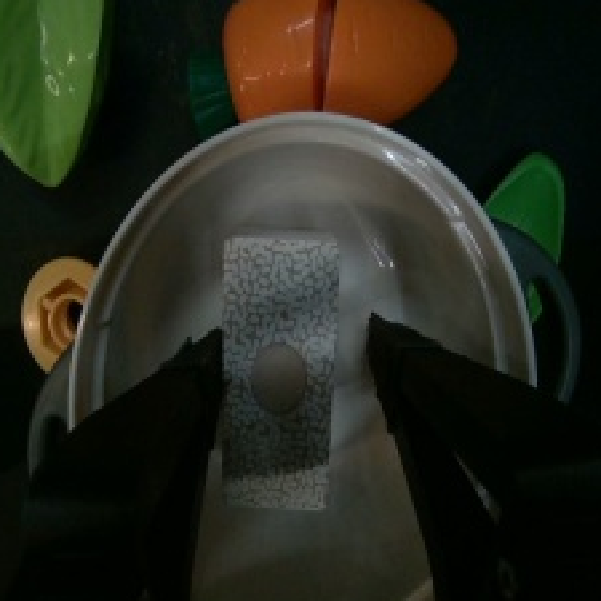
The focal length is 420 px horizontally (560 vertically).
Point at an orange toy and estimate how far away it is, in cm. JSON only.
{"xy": [340, 41], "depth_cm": 10.5}
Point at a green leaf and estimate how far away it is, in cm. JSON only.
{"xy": [33, 65], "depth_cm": 11.1}
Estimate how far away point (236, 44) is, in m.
0.107
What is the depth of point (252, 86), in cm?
10.6
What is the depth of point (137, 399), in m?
0.097
